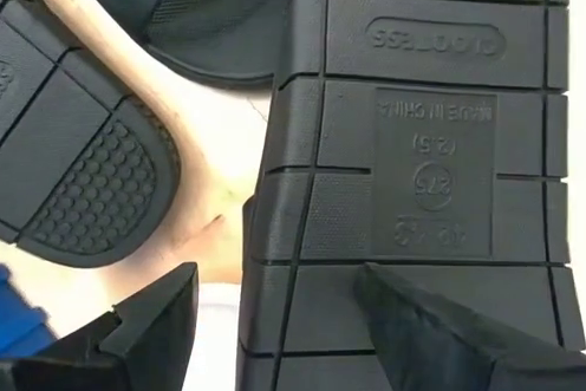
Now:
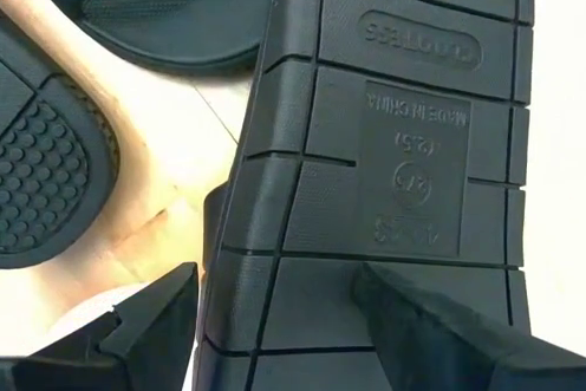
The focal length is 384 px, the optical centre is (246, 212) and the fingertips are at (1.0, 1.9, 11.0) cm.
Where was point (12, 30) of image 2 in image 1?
[91, 59]
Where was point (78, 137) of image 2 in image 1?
[146, 151]
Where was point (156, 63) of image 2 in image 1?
[212, 80]
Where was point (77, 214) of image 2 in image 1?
[144, 220]
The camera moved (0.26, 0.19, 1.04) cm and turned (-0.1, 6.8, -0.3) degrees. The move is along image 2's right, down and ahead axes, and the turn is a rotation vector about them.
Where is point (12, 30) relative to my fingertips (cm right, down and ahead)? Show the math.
Match in image 1: (91, 59)
Lens distortion: small
Corrected for the turn = (91, 59) rotated by (0.1, -6.8, 0.3) degrees = (36, 48)
Disparity in x = 36 - 12 = 24 px
Pixels from centre = 36 - 246 = -210 px
Depth = (focal length · move right - pixels from centre · move ahead) / disparity = (384 · 0.26 - (-210) · 1.04) / 24 = (99.84 - (-218.4)) / 24 = 318.24 / 24 = 13.3 cm
Right of the camera ≈ -8.3 cm
Down from the camera ≈ -6.4 cm
From the fingertips = (right, down, depth) - fingertips = (-8.3, -6.4, 13.3) - (1.0, 1.9, 11.0) = (-9.3, -8.3, 2.3) cm
Would the fingertips close on that exact spot? no
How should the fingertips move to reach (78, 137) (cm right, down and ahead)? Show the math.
Match in image 1: (146, 151)
Lens distortion: small
Corrected for the turn = (146, 151) rotated by (0.1, -6.8, 0.3) degrees = (96, 147)
Disparity in x = 96 - 78 = 18 px
Pixels from centre = 96 - 246 = -150 px
Depth = (focal length · move right - pixels from centre · move ahead) / disparity = (384 · 0.26 - (-150) · 1.04) / 18 = (99.84 - (-156)) / 18 = 255.84 / 18 = 14.2 cm
Right of the camera = (x - centre x) · depth / focal length = (78 - 246) · 14.2 / 384 = -6.2 cm
Down from the camera = (y - centre y) · depth / focal length = (137 - 212) · 14.2 / 384 = -2.8 cm
From the fingertips = (right, down, depth) - fingertips = (-6.2, -2.8, 14.2) - (1.0, 1.9, 11.0) = (-7.2, -4.7, 3.2) cm
Would the fingertips close on that exact spot? no
